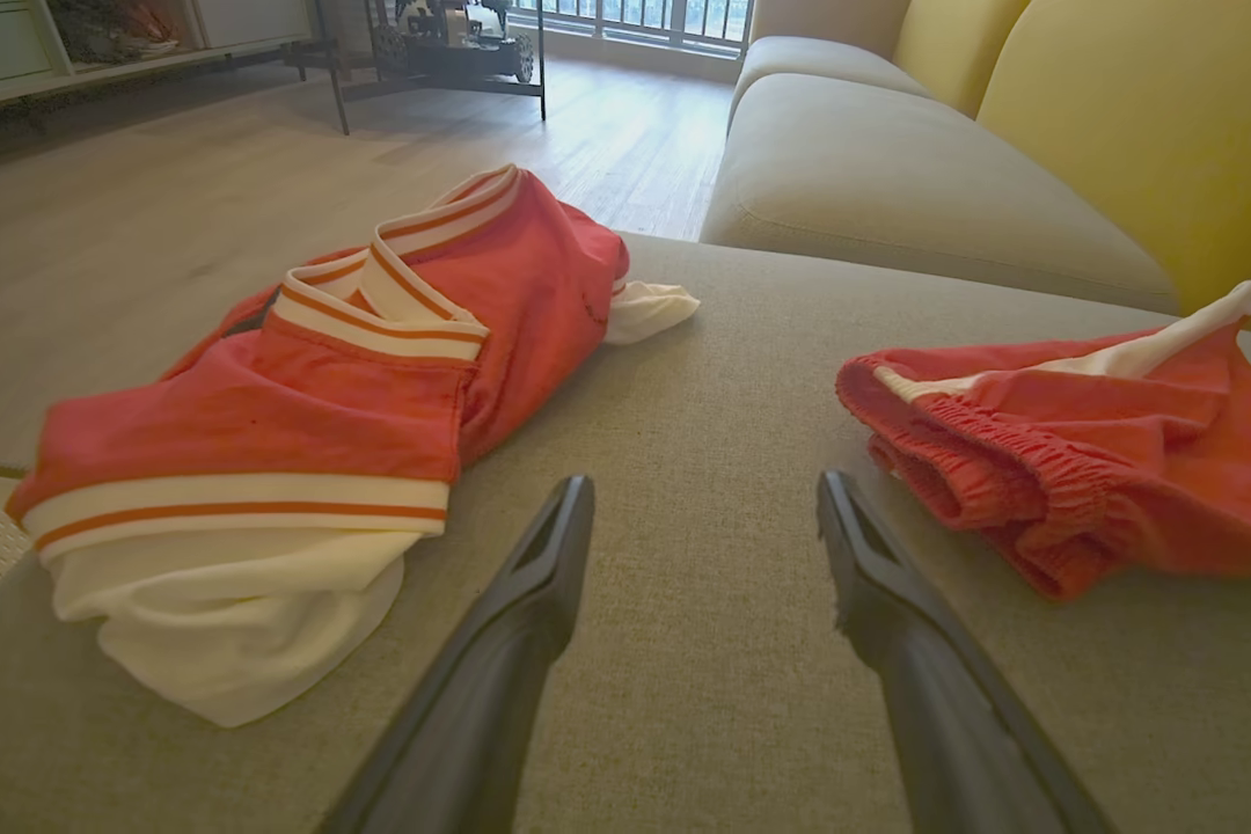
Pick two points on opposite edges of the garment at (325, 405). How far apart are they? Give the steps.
Real span: about 23.9 cm
Opposite edges: (101, 629), (545, 188)
Span in the image = sqrt((545 - 101)^2 + (629 - 188)^2) = 626 px
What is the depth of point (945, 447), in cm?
20.7
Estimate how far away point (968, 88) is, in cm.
149.8
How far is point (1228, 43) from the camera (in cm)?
68.2
